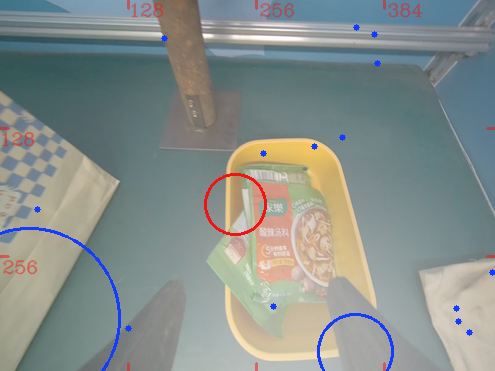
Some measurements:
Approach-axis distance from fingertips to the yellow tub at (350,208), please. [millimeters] 164
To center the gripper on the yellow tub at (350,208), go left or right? right
